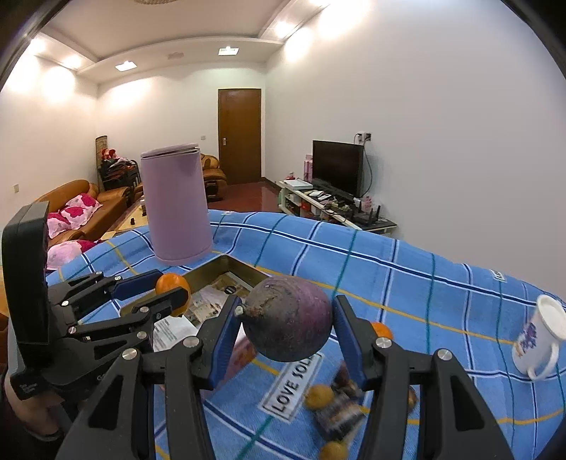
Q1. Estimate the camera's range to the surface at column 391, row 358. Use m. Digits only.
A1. 0.06

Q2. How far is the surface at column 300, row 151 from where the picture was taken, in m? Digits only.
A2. 2.75

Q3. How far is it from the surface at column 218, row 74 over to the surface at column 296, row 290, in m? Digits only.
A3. 4.72

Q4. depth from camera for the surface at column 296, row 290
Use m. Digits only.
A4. 0.10

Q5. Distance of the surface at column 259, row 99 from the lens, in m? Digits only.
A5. 3.67

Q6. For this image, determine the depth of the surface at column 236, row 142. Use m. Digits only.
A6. 3.93

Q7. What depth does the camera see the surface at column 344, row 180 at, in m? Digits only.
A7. 1.81

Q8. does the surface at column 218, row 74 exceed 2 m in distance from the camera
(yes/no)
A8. Yes.

